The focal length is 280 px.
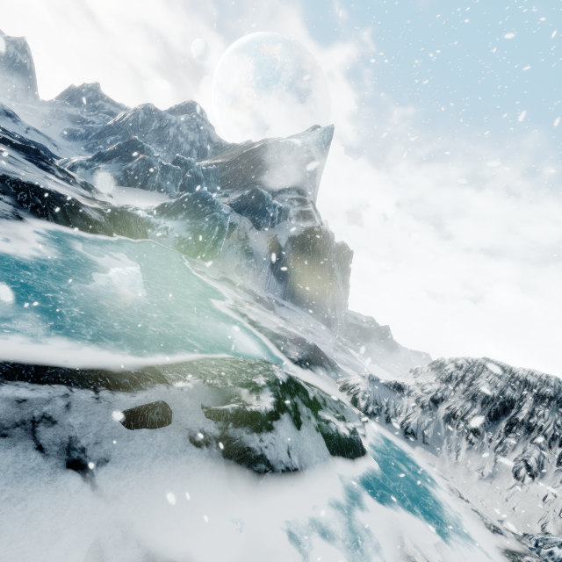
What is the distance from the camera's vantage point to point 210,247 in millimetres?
26094

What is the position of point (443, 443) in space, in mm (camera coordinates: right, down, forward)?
(6277, 6243, 10828)

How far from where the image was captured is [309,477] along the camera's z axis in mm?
5465

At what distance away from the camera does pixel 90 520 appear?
2906mm

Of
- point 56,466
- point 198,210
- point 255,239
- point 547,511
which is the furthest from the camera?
point 255,239

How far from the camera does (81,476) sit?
3129 millimetres

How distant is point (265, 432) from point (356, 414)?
5865 mm

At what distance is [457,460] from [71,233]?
17501mm

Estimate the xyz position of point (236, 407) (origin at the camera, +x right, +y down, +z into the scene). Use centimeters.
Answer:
(-85, 244, 540)

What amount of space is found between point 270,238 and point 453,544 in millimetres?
29240

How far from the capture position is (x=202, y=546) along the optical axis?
133 inches

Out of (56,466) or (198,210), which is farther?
(198,210)

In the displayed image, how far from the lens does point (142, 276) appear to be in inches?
492

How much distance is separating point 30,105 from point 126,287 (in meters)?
90.5

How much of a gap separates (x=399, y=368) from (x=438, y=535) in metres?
31.7

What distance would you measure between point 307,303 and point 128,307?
24673 mm

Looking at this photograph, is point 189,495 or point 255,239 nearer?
point 189,495

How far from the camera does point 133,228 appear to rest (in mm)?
18250

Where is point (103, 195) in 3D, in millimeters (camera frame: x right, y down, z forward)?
(-16226, -7812, 25641)

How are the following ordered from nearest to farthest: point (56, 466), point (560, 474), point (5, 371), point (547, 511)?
point (56, 466) → point (5, 371) → point (547, 511) → point (560, 474)

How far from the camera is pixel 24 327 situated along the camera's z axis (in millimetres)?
5242

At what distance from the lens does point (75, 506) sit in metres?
2.91

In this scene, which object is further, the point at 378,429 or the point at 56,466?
the point at 378,429
